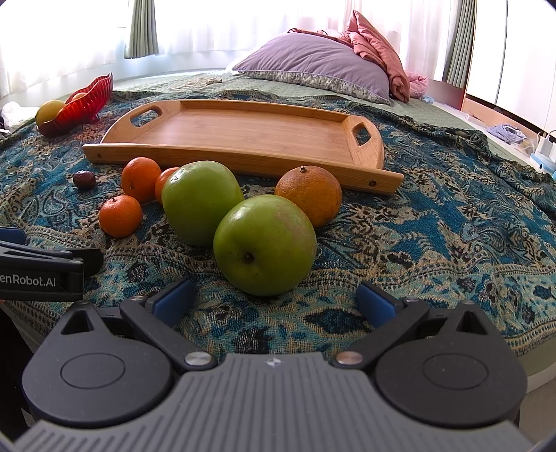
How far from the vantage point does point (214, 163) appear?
0.541 feet

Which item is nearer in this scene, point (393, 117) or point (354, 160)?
point (354, 160)

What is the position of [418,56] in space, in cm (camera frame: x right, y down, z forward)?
(94.3, -109.9, 126.1)

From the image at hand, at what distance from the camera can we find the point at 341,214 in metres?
0.21

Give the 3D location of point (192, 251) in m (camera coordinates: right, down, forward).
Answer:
(-0.055, 0.019, 0.164)

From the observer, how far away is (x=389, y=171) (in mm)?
232

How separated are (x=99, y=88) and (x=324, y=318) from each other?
1.858 ft

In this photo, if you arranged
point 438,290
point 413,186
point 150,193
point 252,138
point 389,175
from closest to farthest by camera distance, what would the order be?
point 438,290 → point 150,193 → point 389,175 → point 413,186 → point 252,138

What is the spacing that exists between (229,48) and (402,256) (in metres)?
1.80

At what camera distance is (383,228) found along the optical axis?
19.9 centimetres

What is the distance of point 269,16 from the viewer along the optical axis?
4.251 feet

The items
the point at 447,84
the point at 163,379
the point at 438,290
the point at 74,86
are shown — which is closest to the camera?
the point at 163,379

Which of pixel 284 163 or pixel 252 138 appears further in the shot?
pixel 252 138

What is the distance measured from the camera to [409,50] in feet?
4.09

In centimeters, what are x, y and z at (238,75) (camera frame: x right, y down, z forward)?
(-17.2, -68.3, 106.0)

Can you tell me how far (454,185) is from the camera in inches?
11.08

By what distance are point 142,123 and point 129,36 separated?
5.133ft

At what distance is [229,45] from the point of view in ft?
4.72

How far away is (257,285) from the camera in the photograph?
0.424ft

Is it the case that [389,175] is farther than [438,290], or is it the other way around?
[389,175]

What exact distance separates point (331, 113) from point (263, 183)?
0.864ft

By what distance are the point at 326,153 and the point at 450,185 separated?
0.17 m

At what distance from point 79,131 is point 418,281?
1.873ft
